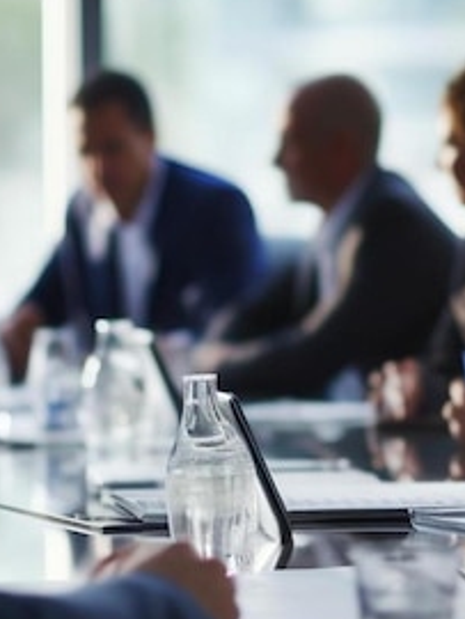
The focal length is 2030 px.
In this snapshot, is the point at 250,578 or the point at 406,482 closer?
the point at 250,578

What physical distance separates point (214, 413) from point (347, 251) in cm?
313

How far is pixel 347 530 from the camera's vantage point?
2.28 metres

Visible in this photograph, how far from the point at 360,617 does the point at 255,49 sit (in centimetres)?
558

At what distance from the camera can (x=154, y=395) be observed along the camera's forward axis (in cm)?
350

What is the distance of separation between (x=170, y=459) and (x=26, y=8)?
16.1ft

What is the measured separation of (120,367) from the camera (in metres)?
3.44

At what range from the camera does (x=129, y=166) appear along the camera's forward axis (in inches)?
235

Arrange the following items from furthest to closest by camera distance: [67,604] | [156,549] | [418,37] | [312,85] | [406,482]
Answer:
[418,37], [312,85], [406,482], [156,549], [67,604]

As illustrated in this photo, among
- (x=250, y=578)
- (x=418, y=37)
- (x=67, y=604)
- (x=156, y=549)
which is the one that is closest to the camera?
(x=67, y=604)

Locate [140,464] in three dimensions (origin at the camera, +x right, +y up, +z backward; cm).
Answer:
(-14, -23, -303)

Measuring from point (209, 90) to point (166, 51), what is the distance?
0.64 ft

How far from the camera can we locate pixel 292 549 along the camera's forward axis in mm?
2105

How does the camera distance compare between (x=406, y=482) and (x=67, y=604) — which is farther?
(x=406, y=482)

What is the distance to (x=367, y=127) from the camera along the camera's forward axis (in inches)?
218

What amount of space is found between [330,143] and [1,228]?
186cm

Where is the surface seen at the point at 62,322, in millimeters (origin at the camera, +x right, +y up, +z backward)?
(-484, -36, -5821)

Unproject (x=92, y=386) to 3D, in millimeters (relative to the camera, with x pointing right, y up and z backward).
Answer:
(-237, -130, -3443)

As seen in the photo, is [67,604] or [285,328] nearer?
[67,604]

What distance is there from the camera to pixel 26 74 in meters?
6.95

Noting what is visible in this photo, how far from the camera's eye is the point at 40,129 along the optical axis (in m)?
6.99

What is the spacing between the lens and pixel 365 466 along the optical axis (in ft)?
9.70

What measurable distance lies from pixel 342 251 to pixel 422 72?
1.79 m
